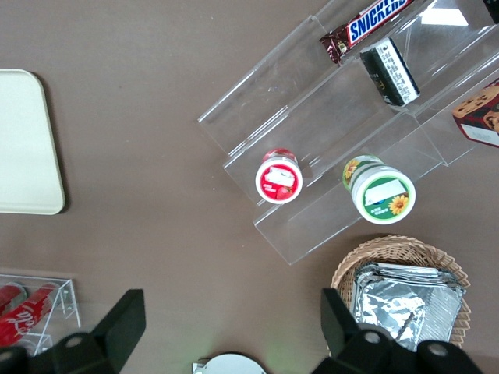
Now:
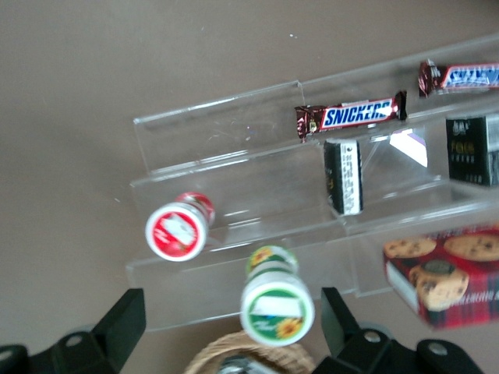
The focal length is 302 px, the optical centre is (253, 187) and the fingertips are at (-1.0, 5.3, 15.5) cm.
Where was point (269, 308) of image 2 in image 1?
[377, 195]
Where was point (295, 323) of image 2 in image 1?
[402, 198]
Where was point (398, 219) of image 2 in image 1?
[457, 83]
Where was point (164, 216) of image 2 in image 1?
[265, 172]
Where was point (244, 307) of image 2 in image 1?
[358, 203]
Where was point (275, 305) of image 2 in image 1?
[381, 191]
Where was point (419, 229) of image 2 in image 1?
[482, 85]
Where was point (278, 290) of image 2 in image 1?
[378, 179]
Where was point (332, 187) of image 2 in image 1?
[384, 87]
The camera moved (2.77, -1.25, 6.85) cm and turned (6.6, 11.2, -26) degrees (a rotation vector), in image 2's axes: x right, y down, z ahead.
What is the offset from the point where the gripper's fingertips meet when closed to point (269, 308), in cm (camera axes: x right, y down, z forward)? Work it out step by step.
In image 1: (377, 195)
Lens distortion: small
Corrected for the turn = (377, 195) rotated by (-6.6, -11.2, 26) degrees = (293, 267)
Shift in y = 267 - 308 = -41 px
Pixels from centre = 267 - 187 = 80 px
Depth = (focal length × move down - pixels from centre × move ahead) / shift = (302 × (-1.25) - 80 × 6.85) / (-41) = (-377.5 - 548) / (-41) = -925.5 / (-41) = 22.6 cm
Right of the camera = (x - centre x) × depth / focal length = (269 - 253) × 22.6 / 302 = 1.2 cm
Down from the camera = (y - centre y) × depth / focal length = (308 - 187) × 22.6 / 302 = 9.1 cm
From the fingertips = (right, down, depth) - fingertips = (1.2, 9.1, 22.6) - (-1.0, 5.3, 15.5) = (2.2, 3.8, 7.1) cm
If I closed now, would that point be between the fingertips? no
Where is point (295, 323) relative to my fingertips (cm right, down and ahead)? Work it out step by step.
In image 1: (402, 198)
Lens distortion: small
Corrected for the turn = (402, 198) rotated by (-6.6, -11.2, 26) degrees = (312, 279)
Shift in y = 279 - 323 = -44 px
Pixels from centre = 279 - 187 = 92 px
Depth = (focal length × move down - pixels from centre × move ahead) / shift = (302 × (-1.25) - 92 × 6.85) / (-44) = (-377.5 - 630.2) / (-44) = -1007.7 / (-44) = 22.9 cm
Right of the camera = (x - centre x) × depth / focal length = (295 - 253) × 22.9 / 302 = 3.2 cm
Down from the camera = (y - centre y) × depth / focal length = (323 - 187) × 22.9 / 302 = 10.3 cm
From the fingertips = (right, down, depth) - fingertips = (3.2, 10.3, 22.9) - (-1.0, 5.3, 15.5) = (4.2, 5.0, 7.4) cm
If I closed now, would that point be between the fingertips? no
